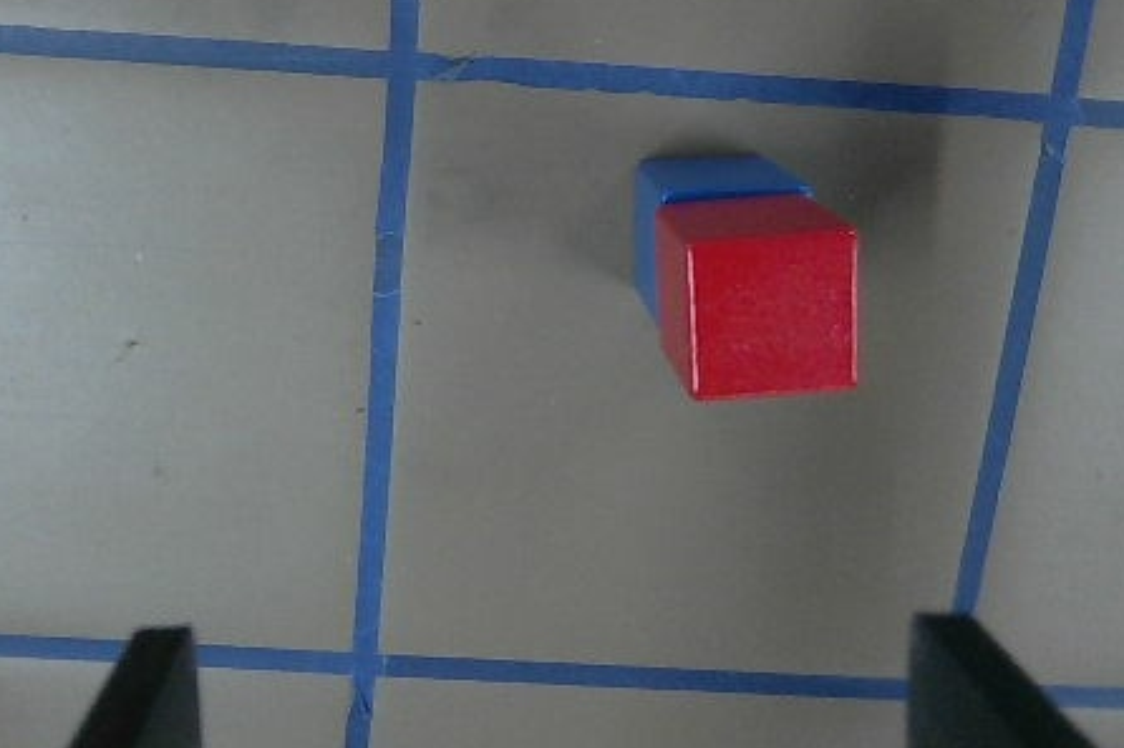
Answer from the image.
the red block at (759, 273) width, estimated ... 5.7 cm
